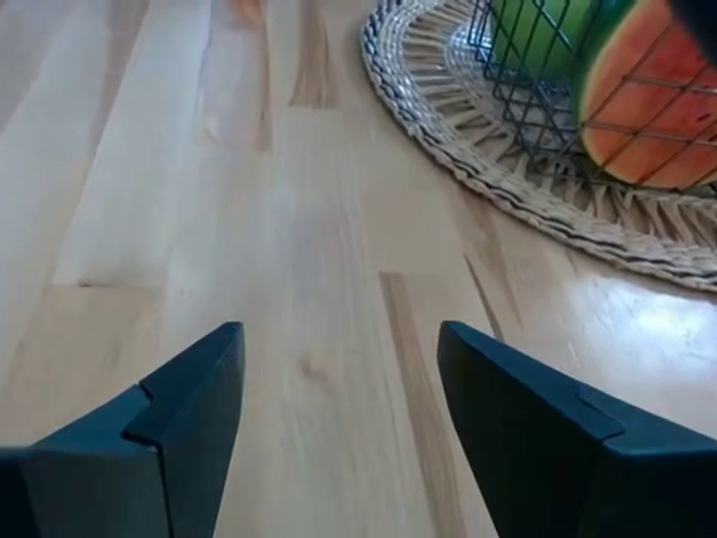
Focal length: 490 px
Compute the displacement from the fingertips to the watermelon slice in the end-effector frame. 0.164 metres to the right, then 0.047 metres up, then 0.147 metres forward
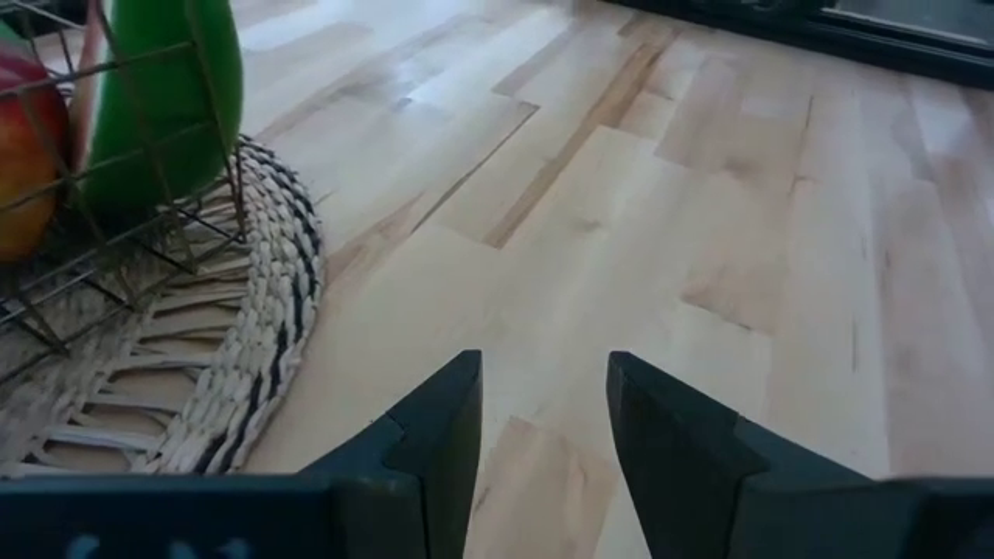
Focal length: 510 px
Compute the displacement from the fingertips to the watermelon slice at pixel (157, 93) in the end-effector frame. 0.127 metres to the left, then 0.058 metres up, then 0.083 metres forward
